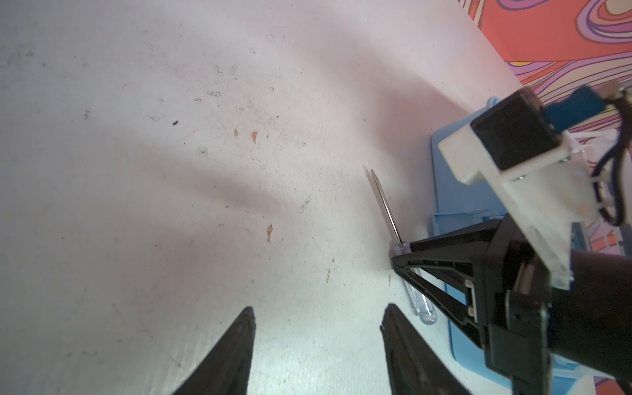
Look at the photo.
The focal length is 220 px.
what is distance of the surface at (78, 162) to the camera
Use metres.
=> 0.107 m
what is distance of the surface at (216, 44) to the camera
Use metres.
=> 0.153 m
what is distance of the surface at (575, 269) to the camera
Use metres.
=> 0.118 m
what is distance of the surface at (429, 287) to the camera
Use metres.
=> 0.186 m
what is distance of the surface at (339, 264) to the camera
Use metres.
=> 0.177 m
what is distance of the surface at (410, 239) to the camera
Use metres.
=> 0.228 m
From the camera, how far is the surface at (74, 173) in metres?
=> 0.105 m
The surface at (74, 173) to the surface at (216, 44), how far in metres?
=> 0.110 m
